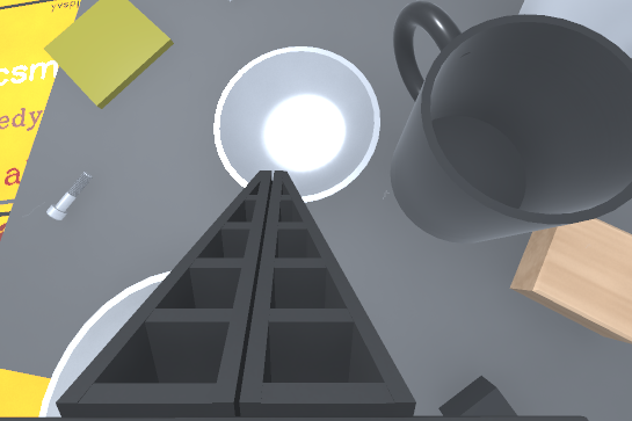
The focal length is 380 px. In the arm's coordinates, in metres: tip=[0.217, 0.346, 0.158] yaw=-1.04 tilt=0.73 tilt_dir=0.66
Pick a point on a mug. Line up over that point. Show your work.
Mug: at (518, 125)
Where the gripper would land if lowered vertically: (294, 213)
Error right in the image ≈ 0.115 m
Error up in the image ≈ 0.039 m
Image right, in the arm's axes = (cos(yaw), sin(yaw)) = (cos(-1.04), sin(-1.04)) = (0.506, -0.862)
Image up, in the arm's axes = (-sin(yaw), cos(yaw)) = (0.862, 0.506)
Move = error right × image right + error up × image up = 0.115 × (0.506, -0.862) + 0.039 × (0.862, 0.506) = (0.092, -0.079) m
Target = tip + move = (0.217, 0.346) + (0.092, -0.079) = (0.309, 0.267) m
Length of the move = √(0.092² + (-0.079)²) = 0.121 m
Lined up before the move (within 0.02 m)? 0.121 ≥ 0.02, so no
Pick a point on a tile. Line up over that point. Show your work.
Tile: at (108, 48)
Where the gripper would land if lowered vertically: (294, 213)
Error right in the image ≈ -0.119 m
Error up in the image ≈ 0.107 m
Image right, in the arm's axes = (cos(yaw), sin(yaw)) = (cos(-1.04), sin(-1.04)) = (0.506, -0.862)
Image up, in the arm's axes = (-sin(yaw), cos(yaw)) = (0.862, 0.506)
Move = error right × image right + error up × image up = -0.119 × (0.506, -0.862) + 0.107 × (0.862, 0.506) = (0.032, 0.157) m
Target = tip + move = (0.217, 0.346) + (0.032, 0.157) = (0.249, 0.503) m
Length of the move = √(0.032² + 0.157²) = 0.160 m
Lined up before the move (within 0.02 m)? 0.160 ≥ 0.02, so no
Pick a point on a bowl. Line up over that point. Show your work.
Bowl: at (298, 120)
Where the gripper would land if lowered vertically: (294, 213)
Error right in the image ≈ 0.003 m
Error up in the image ≈ 0.053 m
Image right, in the arm's axes = (cos(yaw), sin(yaw)) = (cos(-1.04), sin(-1.04)) = (0.506, -0.862)
Image up, in the arm's axes = (-sin(yaw), cos(yaw)) = (0.862, 0.506)
Move = error right × image right + error up × image up = 0.003 × (0.506, -0.862) + 0.053 × (0.862, 0.506) = (0.047, 0.024) m
Target = tip + move = (0.217, 0.346) + (0.047, 0.024) = (0.264, 0.370) m
Length of the move = √(0.047² + 0.024²) = 0.053 m
Lined up before the move (within 0.02 m)? 0.053 ≥ 0.02, so no
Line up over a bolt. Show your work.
Bolt: at (68, 197)
Where the gripper would land if lowered vertically: (294, 213)
Error right in the image ≈ -0.128 m
Error up in the image ≈ 0.010 m
Image right, in the arm's axes = (cos(yaw), sin(yaw)) = (cos(-1.04), sin(-1.04)) = (0.506, -0.862)
Image up, in the arm's axes = (-sin(yaw), cos(yaw)) = (0.862, 0.506)
Move = error right × image right + error up × image up = -0.128 × (0.506, -0.862) + 0.010 × (0.862, 0.506) = (-0.056, 0.115) m
Target = tip + move = (0.217, 0.346) + (-0.056, 0.115) = (0.161, 0.461) m
Length of the move = √((-0.056)² + 0.115²) = 0.128 m
Lined up before the move (within 0.02 m)? 0.128 ≥ 0.02, so no
